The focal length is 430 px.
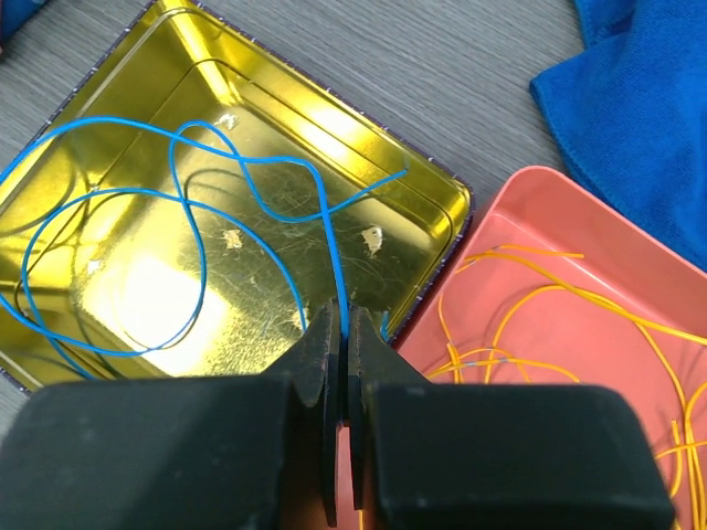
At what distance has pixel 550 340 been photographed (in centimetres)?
21.9

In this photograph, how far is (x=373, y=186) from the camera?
226mm

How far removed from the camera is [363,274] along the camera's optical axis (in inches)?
8.71

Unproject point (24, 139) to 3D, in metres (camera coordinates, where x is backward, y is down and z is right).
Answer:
(-0.237, -0.069, -0.183)

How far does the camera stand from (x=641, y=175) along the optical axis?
20.4 centimetres

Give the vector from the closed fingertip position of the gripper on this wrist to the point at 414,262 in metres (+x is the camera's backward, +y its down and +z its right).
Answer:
(-0.072, -0.019, 0.033)

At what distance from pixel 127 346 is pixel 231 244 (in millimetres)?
73

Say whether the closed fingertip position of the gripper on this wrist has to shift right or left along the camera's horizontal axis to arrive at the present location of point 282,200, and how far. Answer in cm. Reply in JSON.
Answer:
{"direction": "left", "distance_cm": 3.5}

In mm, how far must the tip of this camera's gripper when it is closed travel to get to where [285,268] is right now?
81

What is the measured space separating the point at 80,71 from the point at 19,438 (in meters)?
0.28

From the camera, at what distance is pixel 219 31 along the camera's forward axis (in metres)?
0.19

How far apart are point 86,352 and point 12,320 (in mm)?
35

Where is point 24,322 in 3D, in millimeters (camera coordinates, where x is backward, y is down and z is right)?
(-202, 28, -156)

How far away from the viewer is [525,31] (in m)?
0.24

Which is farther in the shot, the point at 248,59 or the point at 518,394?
the point at 248,59

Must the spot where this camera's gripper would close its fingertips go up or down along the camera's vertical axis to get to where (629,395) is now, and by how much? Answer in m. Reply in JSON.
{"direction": "down", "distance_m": 0.048}

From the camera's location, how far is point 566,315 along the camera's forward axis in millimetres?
220

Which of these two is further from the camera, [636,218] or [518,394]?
[636,218]

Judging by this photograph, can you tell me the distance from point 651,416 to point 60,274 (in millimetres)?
307

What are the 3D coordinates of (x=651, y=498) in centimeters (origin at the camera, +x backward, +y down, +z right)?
(-2.9, 1.6, 2.0)

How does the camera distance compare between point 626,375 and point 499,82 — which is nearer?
point 626,375

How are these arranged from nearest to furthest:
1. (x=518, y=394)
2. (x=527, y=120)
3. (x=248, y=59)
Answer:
1. (x=518, y=394)
2. (x=248, y=59)
3. (x=527, y=120)

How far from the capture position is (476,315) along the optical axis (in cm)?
22.0

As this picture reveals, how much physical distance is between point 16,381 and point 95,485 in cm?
17.9

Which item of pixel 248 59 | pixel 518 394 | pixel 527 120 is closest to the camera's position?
pixel 518 394

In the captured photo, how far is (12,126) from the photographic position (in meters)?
0.24
